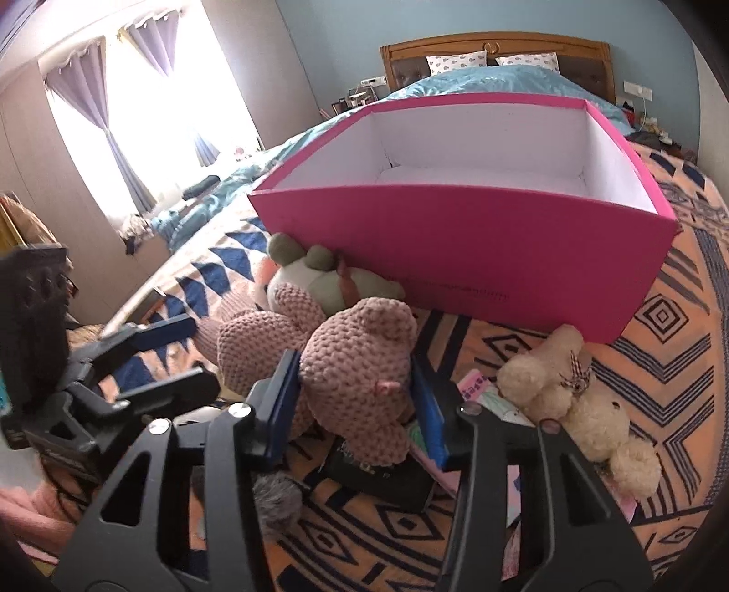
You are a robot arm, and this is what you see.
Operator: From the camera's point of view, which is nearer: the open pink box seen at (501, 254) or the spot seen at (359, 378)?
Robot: the spot seen at (359, 378)
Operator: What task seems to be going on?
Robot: Picking up plush toys, likely to box them
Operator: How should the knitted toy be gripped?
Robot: Squeeze it gently around its soft body so the knitting isn't snagged.
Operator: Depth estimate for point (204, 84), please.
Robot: 171.0 cm
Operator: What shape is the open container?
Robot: It is rectangular with an open top.
